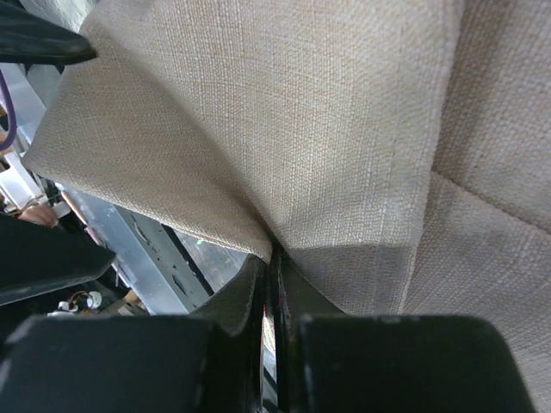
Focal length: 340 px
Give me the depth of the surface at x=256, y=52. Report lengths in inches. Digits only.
4
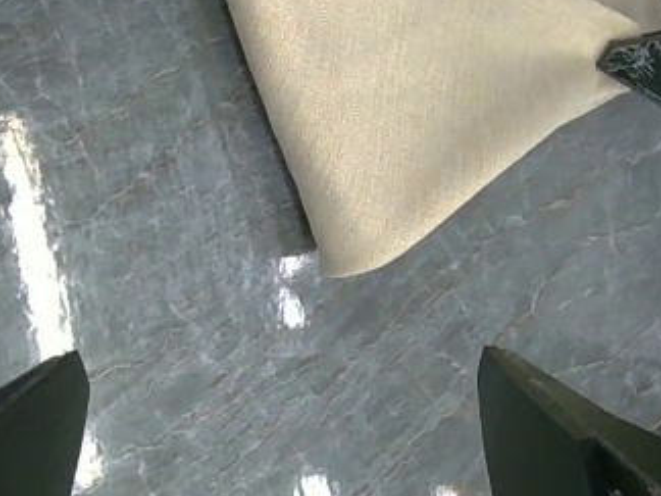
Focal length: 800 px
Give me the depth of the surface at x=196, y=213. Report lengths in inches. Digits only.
11
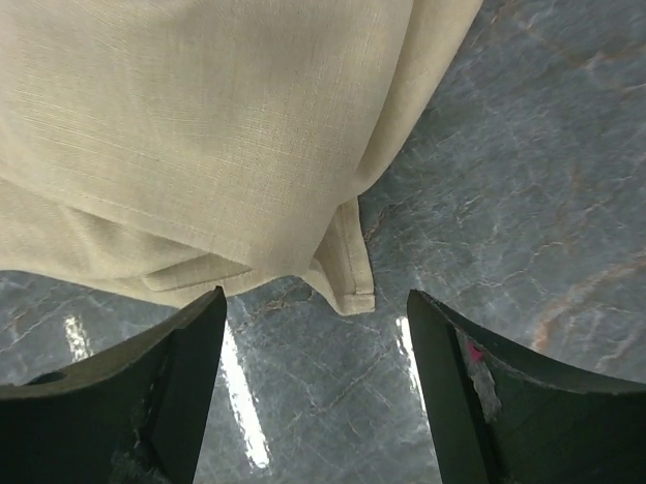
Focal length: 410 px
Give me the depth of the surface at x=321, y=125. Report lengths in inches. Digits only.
6
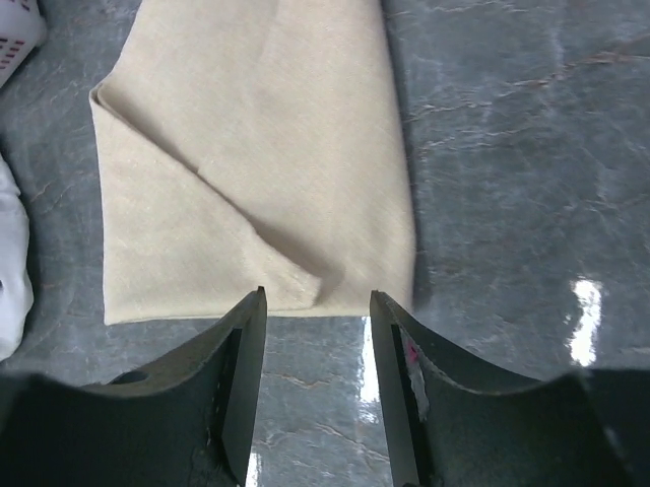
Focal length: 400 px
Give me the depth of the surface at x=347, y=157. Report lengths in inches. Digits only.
9
